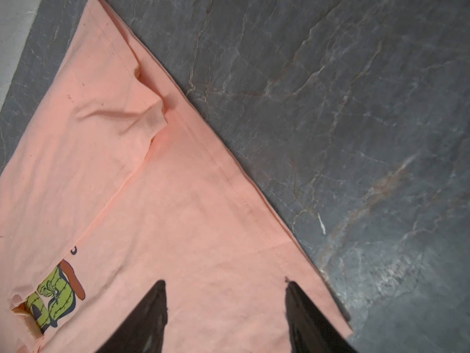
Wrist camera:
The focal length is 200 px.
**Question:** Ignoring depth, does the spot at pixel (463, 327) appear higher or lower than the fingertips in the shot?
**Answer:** In the shot, the spot at pixel (463, 327) appears lower than the fingertips.

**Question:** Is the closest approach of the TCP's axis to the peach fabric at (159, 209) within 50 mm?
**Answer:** Nope.

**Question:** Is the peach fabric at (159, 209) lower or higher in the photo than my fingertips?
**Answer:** The peach fabric at (159, 209) is higher in the photo.

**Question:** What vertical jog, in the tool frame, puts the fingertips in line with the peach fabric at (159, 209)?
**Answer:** Move 30 mm down.

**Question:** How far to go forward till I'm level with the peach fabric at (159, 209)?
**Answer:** Estimated 105 mm.

